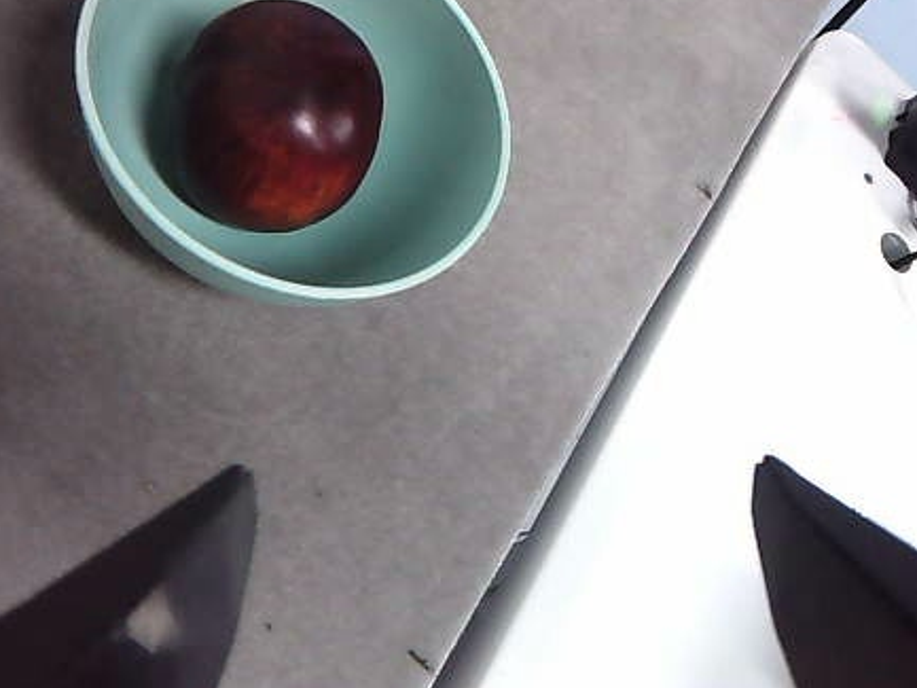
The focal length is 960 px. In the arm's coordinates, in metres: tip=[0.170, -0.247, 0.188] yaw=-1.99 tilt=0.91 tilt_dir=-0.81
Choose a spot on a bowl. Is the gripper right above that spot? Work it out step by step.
Bowl: at (428, 98)
Where the gripper would land: (237, 625)
Gap right in the image ≈ 0.035 m
Gap up in the image ≈ 0.158 m
Image right, in the arm's axes = (cos(yaw), sin(yaw)) = (cos(-1.99), sin(-1.99)) = (-0.407, -0.913)
Image up, in the arm's axes = (-sin(yaw), cos(yaw)) = (0.913, -0.407)
Move = gap right × image right + gap up × image up = 0.035 × (-0.407, -0.913) + 0.158 × (0.913, -0.407) = (0.130, -0.096) m
Target = tip + move = (0.170, -0.247) + (0.130, -0.096) = (0.300, -0.343) m
Distance to move = √(0.130² + (-0.096)²) = 0.162 m
Lined up (within 0.02 m)? 0.162 ≥ 0.02, so no
